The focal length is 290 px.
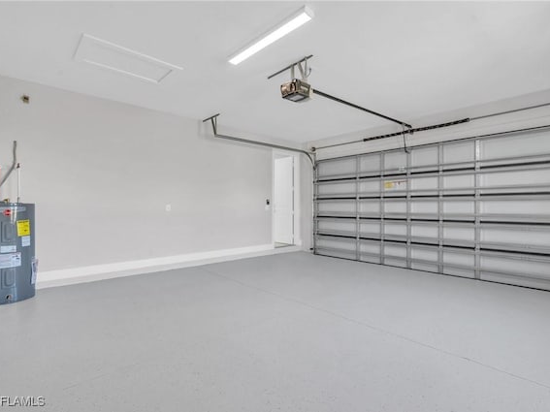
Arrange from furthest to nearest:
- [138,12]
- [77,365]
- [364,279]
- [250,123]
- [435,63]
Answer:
[250,123]
[364,279]
[435,63]
[138,12]
[77,365]

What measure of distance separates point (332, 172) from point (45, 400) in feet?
19.4

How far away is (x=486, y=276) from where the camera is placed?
435cm

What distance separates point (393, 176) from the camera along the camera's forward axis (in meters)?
5.49

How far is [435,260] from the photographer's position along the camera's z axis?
495 centimetres

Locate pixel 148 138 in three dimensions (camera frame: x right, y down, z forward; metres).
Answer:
(-2.14, -1.16, 5.02)

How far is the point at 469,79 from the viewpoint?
3.58 metres

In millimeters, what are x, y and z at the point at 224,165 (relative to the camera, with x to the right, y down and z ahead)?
(-1042, -849, 6061)

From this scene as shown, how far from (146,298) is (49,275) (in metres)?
1.60

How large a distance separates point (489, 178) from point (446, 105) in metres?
1.34

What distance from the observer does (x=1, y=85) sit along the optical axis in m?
3.79

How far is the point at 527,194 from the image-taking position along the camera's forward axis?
13.0 ft

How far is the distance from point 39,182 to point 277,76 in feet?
11.5

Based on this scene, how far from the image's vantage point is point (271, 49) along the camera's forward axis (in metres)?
3.00

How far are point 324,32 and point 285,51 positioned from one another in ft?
1.59

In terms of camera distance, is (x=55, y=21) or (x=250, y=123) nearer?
(x=55, y=21)

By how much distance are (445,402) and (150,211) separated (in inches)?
187

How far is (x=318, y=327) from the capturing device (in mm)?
2657

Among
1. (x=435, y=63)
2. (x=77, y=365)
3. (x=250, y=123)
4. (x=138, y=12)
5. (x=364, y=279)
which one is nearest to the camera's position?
(x=77, y=365)

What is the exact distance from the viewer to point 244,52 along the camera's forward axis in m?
3.04

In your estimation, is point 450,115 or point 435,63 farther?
point 450,115

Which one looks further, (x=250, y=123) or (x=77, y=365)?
(x=250, y=123)

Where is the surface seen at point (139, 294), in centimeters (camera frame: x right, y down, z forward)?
(-171, 112, 372)
